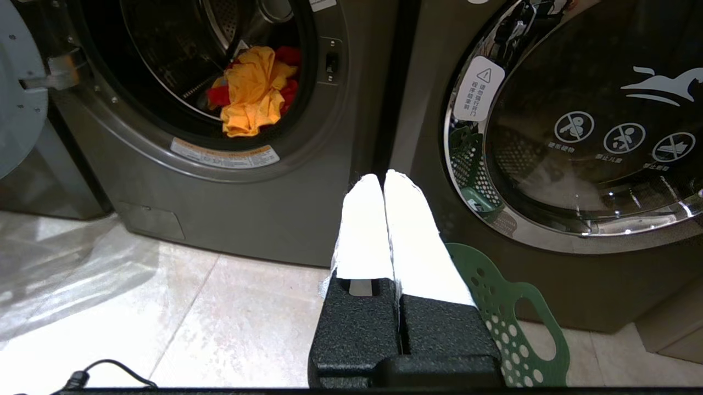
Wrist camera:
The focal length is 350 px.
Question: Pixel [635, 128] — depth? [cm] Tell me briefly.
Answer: Estimated at 52.3 centimetres.

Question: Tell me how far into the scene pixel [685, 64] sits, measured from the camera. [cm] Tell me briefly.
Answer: Looks like 46.4 centimetres.

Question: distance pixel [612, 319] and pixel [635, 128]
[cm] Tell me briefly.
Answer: approx 55.1 centimetres

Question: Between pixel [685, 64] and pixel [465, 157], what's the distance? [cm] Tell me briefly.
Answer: approx 30.6 centimetres

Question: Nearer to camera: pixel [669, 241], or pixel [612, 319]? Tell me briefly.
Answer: I'd say pixel [669, 241].

